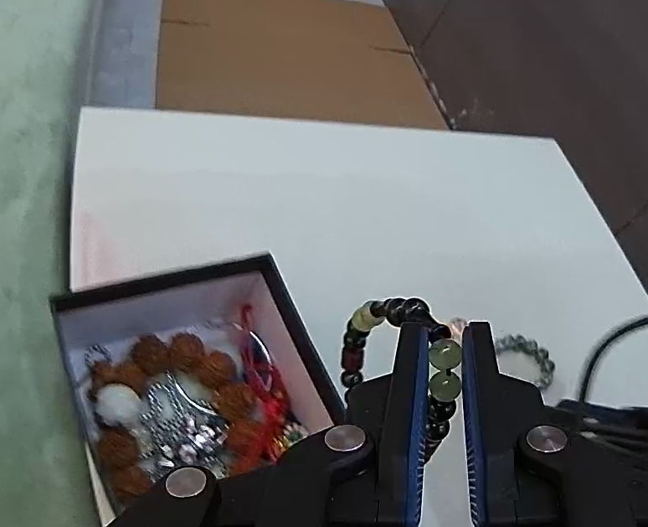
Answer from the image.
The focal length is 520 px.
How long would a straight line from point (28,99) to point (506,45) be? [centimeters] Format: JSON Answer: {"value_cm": 97.3}
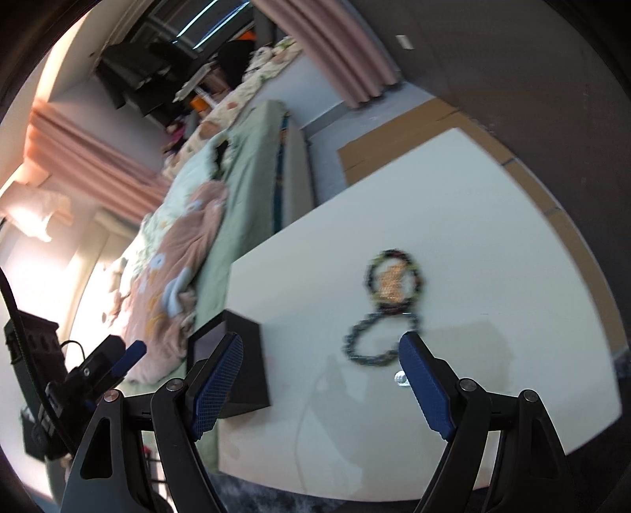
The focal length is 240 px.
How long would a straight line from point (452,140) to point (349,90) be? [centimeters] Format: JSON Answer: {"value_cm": 136.0}
